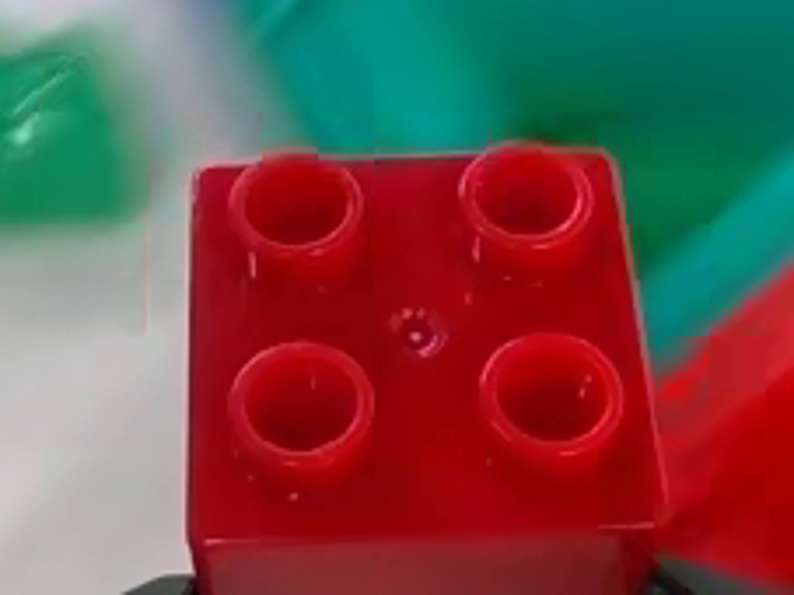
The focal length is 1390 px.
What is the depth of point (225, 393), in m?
0.097
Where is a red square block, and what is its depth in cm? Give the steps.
Pixel: (421, 390)
Opposite edges: (189, 407), (650, 388)
Span in the image = sqrt((650 - 189)^2 + (407 - 388)^2) = 461 px
Physical span: about 3.2 cm
Depth = focal length * physical span / span in the image = 1390 * 3.2 / 461 = 9.6 cm
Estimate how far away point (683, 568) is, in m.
0.096
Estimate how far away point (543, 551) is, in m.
0.094
